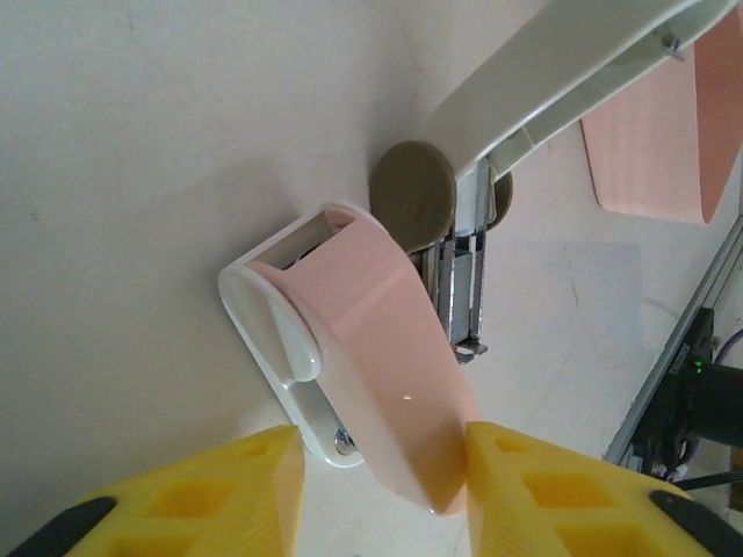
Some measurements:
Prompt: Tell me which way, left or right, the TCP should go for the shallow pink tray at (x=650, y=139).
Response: Easy: right.

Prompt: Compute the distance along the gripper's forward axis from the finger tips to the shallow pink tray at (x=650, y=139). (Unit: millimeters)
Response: Roughly 120 mm ahead of the tips.

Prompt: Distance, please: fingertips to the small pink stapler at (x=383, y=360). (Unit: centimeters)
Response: The fingertips are 2.5 cm from the small pink stapler at (x=383, y=360).

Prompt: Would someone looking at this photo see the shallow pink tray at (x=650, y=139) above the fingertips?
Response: Yes.

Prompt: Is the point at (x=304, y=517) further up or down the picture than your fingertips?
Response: The point at (x=304, y=517) is further down in the picture.

